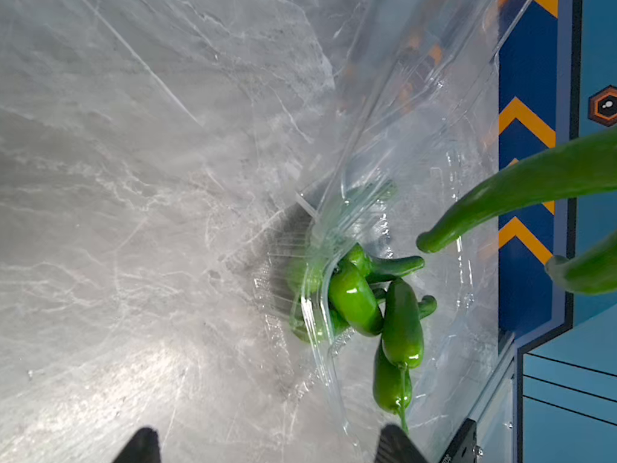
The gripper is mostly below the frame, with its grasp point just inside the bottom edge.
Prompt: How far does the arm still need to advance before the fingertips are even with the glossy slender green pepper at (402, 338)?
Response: About 11.6 cm along the axis.

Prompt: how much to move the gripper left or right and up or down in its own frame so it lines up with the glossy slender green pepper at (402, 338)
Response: Shift 7.5 cm to the right and 7.5 cm down.

